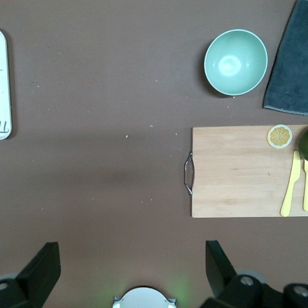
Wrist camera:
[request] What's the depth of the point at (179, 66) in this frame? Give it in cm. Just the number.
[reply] 57.9
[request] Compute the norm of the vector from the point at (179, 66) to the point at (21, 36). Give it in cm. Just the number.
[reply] 37.7
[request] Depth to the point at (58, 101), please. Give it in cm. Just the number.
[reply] 60.3
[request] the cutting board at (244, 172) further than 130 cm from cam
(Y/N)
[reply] N.
